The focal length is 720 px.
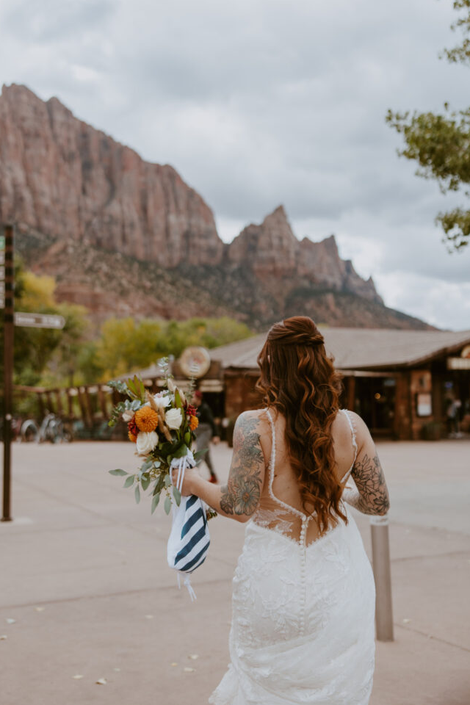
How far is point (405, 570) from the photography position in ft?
21.3

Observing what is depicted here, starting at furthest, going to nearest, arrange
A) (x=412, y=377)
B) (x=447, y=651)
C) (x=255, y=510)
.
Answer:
(x=412, y=377)
(x=447, y=651)
(x=255, y=510)

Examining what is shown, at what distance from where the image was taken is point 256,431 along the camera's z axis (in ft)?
8.24

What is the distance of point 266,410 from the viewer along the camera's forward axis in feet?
8.44

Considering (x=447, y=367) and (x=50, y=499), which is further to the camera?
(x=447, y=367)

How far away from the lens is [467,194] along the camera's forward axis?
33.3 ft

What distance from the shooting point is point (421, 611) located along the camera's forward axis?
5.32 meters

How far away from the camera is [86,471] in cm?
1662

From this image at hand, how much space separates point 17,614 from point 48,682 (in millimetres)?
1397

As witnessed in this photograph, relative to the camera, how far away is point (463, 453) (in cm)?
2082

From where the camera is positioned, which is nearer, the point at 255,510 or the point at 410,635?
the point at 255,510

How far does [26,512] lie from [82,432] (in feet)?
77.8

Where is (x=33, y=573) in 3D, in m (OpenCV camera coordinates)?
(-1.84, 2.02, 6.58)

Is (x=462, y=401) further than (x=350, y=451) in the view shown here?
Yes

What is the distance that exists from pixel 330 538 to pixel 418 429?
2613 centimetres

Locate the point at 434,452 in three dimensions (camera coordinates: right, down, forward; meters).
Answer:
(5.95, 2.97, 21.50)

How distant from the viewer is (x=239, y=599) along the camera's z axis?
2.64 m

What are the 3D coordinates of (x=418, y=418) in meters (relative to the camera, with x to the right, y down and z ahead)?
(7.10, 2.54, 27.82)

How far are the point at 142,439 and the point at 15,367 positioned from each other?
51.3 metres

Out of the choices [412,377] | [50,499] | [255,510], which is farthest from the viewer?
[412,377]

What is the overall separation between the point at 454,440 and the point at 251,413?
2590 cm

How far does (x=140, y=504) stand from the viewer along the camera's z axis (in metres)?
11.3

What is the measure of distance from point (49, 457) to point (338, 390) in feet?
65.6
